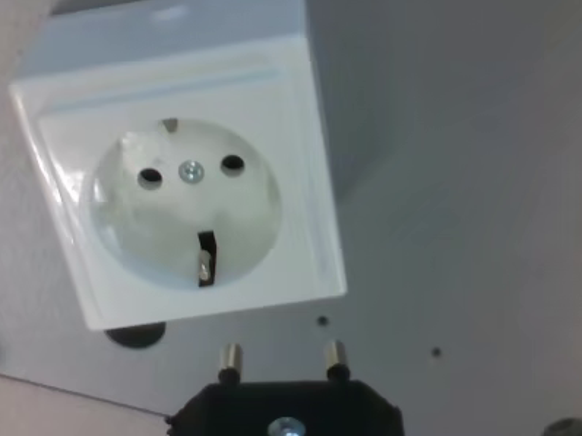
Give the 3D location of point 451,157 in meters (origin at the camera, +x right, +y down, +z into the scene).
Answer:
(0.041, -0.016, 0.237)

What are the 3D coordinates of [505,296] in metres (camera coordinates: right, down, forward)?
(0.060, 0.022, 0.257)

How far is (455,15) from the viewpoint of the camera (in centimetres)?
22.0

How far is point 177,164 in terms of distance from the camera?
0.654 ft

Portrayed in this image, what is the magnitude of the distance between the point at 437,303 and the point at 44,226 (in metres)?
0.112

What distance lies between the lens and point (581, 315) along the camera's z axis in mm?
261

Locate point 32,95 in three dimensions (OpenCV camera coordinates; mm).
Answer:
(-51, -24, 177)

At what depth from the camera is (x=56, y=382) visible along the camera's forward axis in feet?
0.876

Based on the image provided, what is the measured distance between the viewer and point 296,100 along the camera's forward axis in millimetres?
178

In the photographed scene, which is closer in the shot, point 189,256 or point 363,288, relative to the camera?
point 189,256

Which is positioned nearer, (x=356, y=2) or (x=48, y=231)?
(x=356, y=2)

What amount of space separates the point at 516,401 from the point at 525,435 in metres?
0.014

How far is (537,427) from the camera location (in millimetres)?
280

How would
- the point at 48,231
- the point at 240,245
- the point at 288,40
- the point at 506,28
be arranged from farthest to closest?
1. the point at 48,231
2. the point at 506,28
3. the point at 240,245
4. the point at 288,40

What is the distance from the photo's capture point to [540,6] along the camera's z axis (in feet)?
0.720

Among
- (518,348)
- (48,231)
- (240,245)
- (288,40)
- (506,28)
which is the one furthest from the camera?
(518,348)

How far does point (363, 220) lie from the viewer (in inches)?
9.62

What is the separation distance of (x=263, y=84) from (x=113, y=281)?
0.055m

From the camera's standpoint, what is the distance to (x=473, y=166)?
0.238 m

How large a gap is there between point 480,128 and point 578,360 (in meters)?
0.082

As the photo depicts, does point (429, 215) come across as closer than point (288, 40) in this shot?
No

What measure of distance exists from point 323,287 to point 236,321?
0.068m
